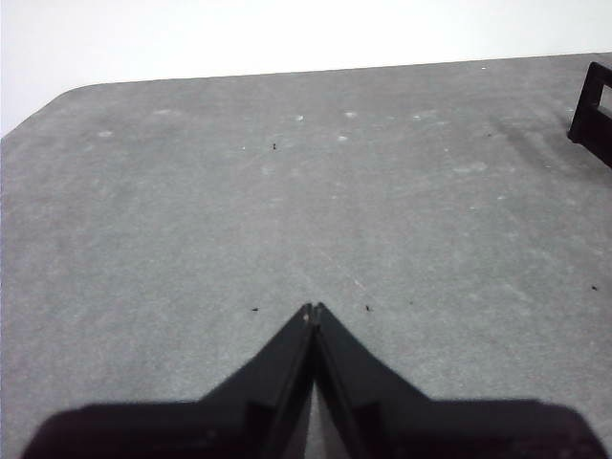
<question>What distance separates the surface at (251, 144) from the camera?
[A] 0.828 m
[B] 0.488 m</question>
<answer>[B] 0.488 m</answer>
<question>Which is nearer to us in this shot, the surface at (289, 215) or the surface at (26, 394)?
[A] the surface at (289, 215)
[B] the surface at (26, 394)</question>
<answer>[B] the surface at (26, 394)</answer>
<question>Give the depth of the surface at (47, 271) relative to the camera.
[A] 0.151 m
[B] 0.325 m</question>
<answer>[B] 0.325 m</answer>
